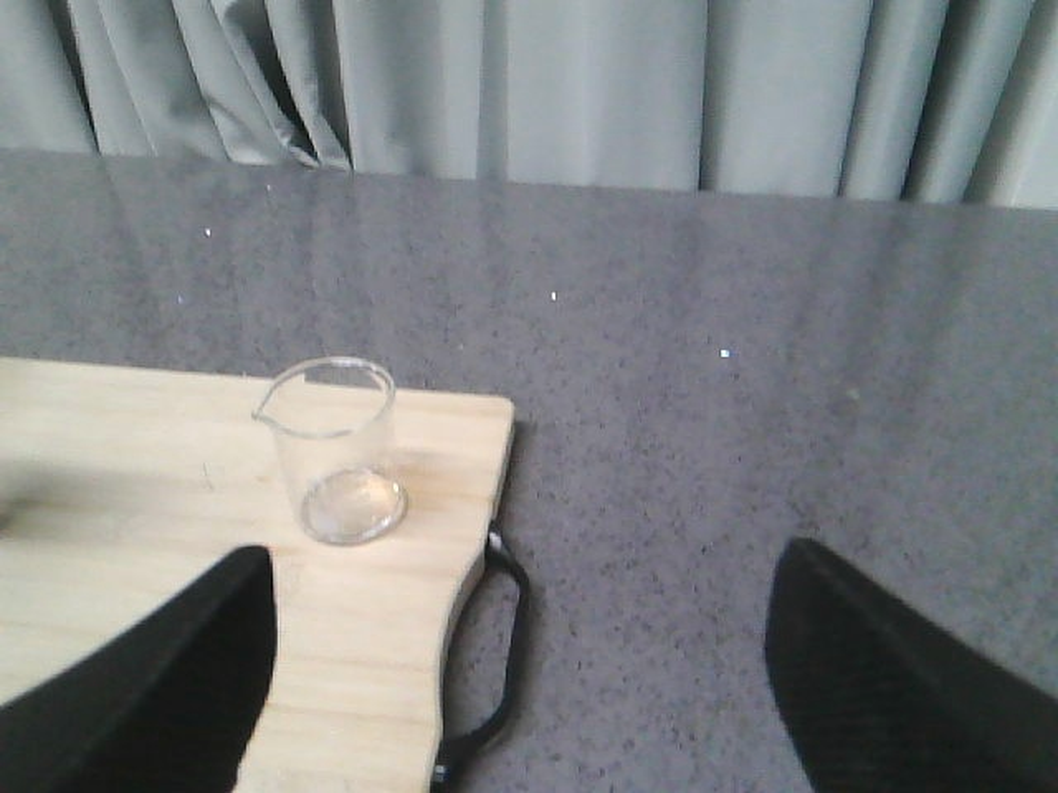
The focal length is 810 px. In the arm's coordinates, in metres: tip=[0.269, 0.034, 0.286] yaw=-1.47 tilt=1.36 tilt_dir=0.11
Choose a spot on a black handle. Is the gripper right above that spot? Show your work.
Black handle: pixel (457, 750)
Going straight down, the gripper lands: below the image
Offset right in the image ≈ -0.031 m
Offset up in the image ≈ 0.071 m
Image right, in the arm's axes = (cos(yaw), sin(yaw)) = (cos(-1.47), sin(-1.47)) = (0.101, -0.995)
Image up, in the arm's axes = (-sin(yaw), cos(yaw)) = (0.995, 0.101)
Move = offset right * image right + offset up * image up = -0.031 * (0.101, -0.995) + 0.071 * (0.995, 0.101) = (0.068, 0.038) m
New position = tip + move = (0.269, 0.034) + (0.068, 0.038) = (0.337, 0.072) m
Length of the move = sqrt(0.068^2 + 0.038^2) = 0.078 m
Lined up (within 0.02 m)? 0.078 >= 0.02, so no
